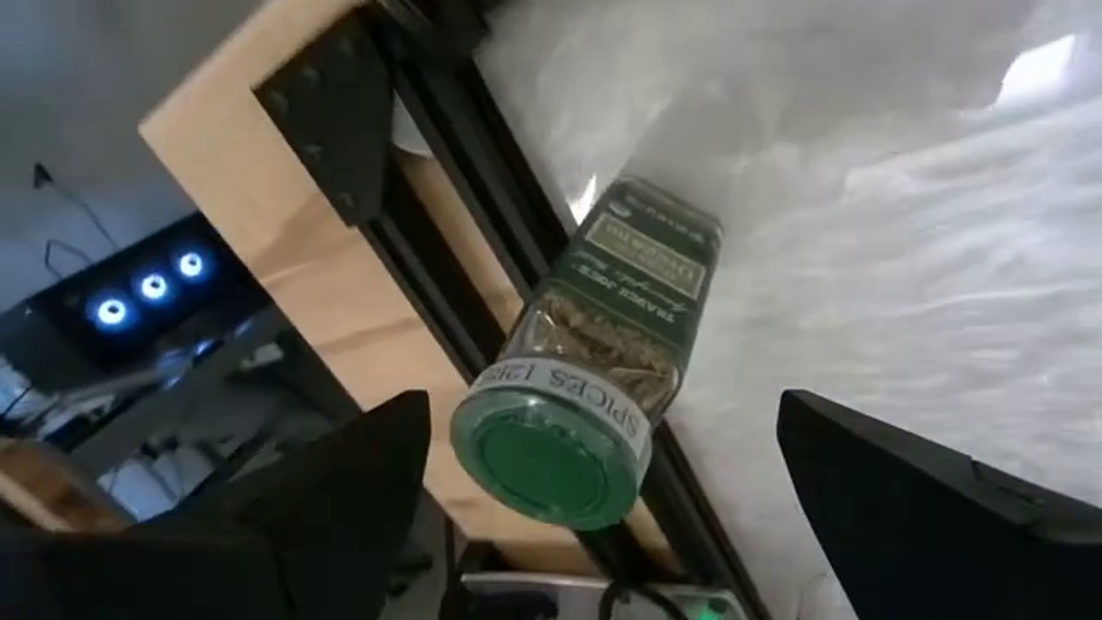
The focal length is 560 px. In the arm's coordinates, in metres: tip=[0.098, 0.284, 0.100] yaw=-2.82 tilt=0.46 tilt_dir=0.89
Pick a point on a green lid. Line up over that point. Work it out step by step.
Green lid: at (548, 471)
Where the gripper would land: (619, 387)
Offset right in the picture ≈ -0.010 m
Offset up in the picture ≈ -0.015 m
Picture right, in the arm's axes = (cos(yaw), sin(yaw)) = (cos(-2.82), sin(-2.82)) = (-0.949, -0.316)
Picture up, in the arm's axes = (-sin(yaw), cos(yaw)) = (0.316, -0.949)
Move = offset right * picture right + offset up * picture up = -0.010 * (-0.949, -0.316) + (-0.015) * (0.316, -0.949) = (0.005, 0.017) m
New position = tip + move = (0.098, 0.284) + (0.005, 0.017) = (0.103, 0.301) m
Length of the move = sqrt(0.005^2 + 0.017^2) = 0.018 m
Lined up before the move (within 0.02 m)? 0.018 < 0.02, so yes
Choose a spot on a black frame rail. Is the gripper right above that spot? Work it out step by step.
Black frame rail: at (489, 188)
Where the gripper would land: (619, 387)
Offset right in the picture ≈ -0.068 m
Offset up in the picture ≈ 0.008 m
Picture right, in the arm's axes = (cos(yaw), sin(yaw)) = (cos(-2.82), sin(-2.82)) = (-0.949, -0.316)
Picture up, in the arm's axes = (-sin(yaw), cos(yaw)) = (0.316, -0.949)
Move = offset right * picture right + offset up * picture up = -0.068 * (-0.949, -0.316) + 0.008 * (0.316, -0.949) = (0.067, 0.014) m
New position = tip + move = (0.098, 0.284) + (0.067, 0.014) = (0.165, 0.298) m
Length of the move = sqrt(0.067^2 + 0.014^2) = 0.068 m
Lined up (within 0.02 m)? 0.068 >= 0.02, so no
